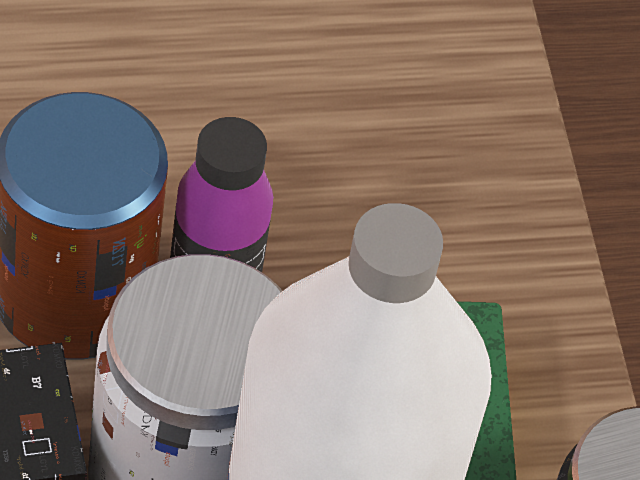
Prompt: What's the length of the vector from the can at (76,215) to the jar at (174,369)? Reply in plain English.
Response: About 9.4 cm.

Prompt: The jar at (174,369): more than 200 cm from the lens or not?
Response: No

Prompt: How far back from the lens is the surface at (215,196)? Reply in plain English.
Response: 115.5 cm, roughly.

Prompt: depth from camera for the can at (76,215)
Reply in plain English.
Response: Its depth is about 113.1 cm.

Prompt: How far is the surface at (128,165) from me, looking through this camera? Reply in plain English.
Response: It's about 114.9 cm away.

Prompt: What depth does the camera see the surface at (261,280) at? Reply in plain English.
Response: 110.8 cm or so.

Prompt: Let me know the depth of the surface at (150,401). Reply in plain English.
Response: About 107.1 cm from the camera.

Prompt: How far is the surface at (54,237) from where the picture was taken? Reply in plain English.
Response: The depth is 114.0 cm.

